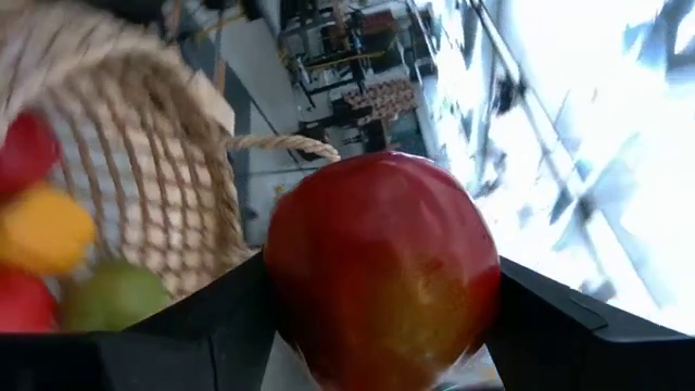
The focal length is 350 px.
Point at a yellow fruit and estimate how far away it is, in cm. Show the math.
Location: (47, 226)
Endpoints: (47, 185), (47, 275)
Span in pixels = 275 - 185 = 90 px
True span ≈ 7.4 cm
Distance from the camera = focal length × true span / span in pixels = 350 × 7.4 / 90 = 28.8 cm
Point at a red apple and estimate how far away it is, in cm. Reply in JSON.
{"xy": [382, 261], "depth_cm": 7.4}
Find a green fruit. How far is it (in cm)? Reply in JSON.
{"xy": [112, 300], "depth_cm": 28.5}
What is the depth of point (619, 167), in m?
2.770
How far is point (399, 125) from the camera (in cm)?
450.0
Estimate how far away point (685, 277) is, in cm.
244.9
